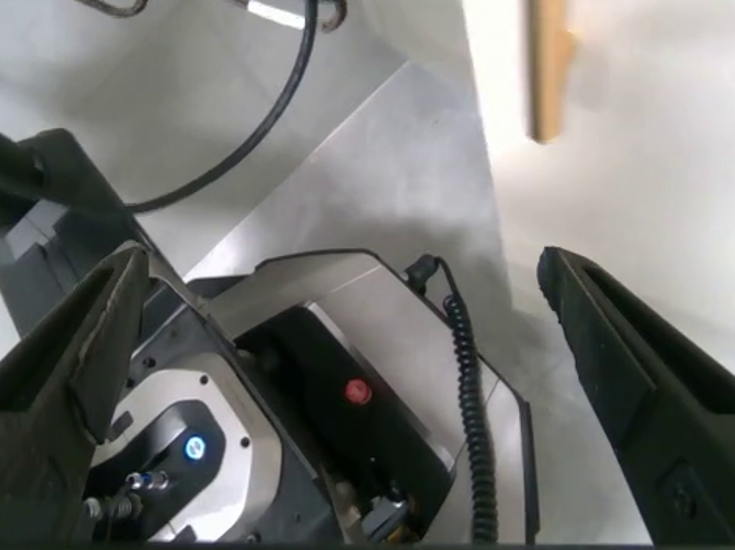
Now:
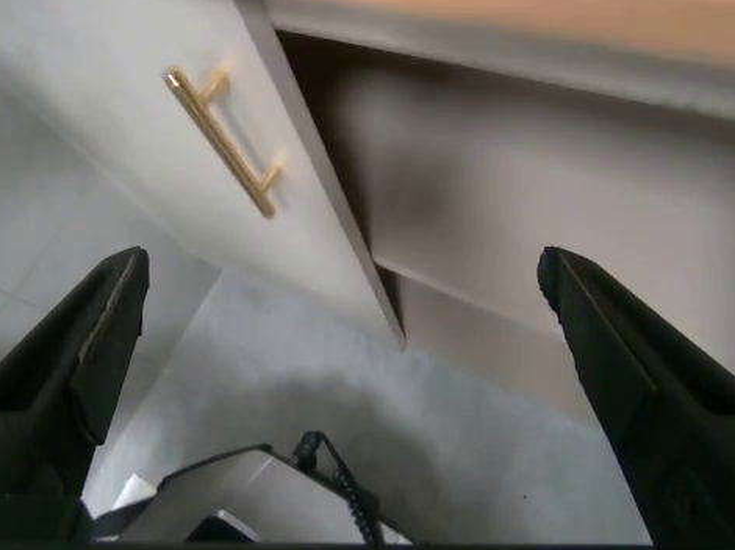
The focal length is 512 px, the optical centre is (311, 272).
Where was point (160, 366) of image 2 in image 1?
[308, 152]
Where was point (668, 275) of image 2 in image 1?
out of view
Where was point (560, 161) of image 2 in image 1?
out of view
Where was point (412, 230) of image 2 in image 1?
out of view
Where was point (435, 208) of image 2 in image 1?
out of view
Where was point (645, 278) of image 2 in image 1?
out of view
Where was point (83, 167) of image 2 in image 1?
out of view
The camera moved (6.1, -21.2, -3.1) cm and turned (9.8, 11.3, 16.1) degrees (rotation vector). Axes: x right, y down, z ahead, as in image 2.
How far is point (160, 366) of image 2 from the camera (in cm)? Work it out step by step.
Match in image 1: (308, 152)
Lens distortion: small
With the camera's turn undone = (308, 152) rotated by (-9.8, -11.3, -16.1) degrees = (187, 259)
Disparity in y = 259 - 366 = -107 px
Pixels from centre = 259 - 272 = -13 px
Depth = (focal length × move down - pixels from centre × move ahead) / disparity = (512 × (-21.2) - (-13) × (-3.1)) / (-107) = (-10854.4 - 40.3) / (-107) = -10894.7 / (-107) = 101.8 cm
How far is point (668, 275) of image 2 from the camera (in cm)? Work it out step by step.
Match in image 1: out of view, so can't triangulate
Estimated depth ≈ 44.6 cm
